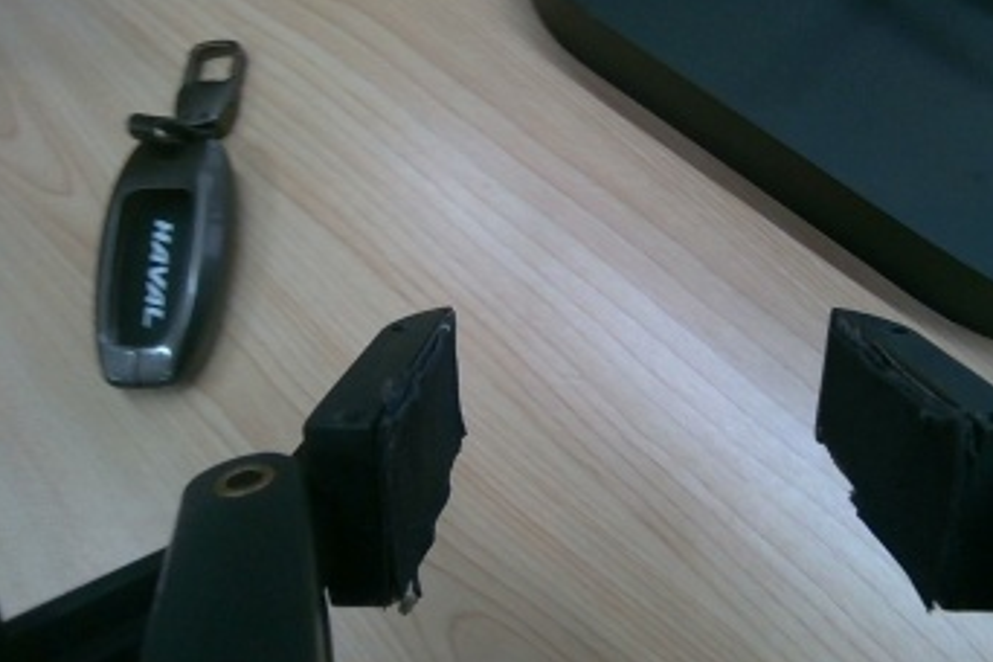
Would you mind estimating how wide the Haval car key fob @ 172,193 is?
To grasp the Haval car key fob @ 172,193, the gripper must open about 0.039 m.
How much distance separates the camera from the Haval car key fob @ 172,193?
The Haval car key fob @ 172,193 sits 0.208 m from the camera.
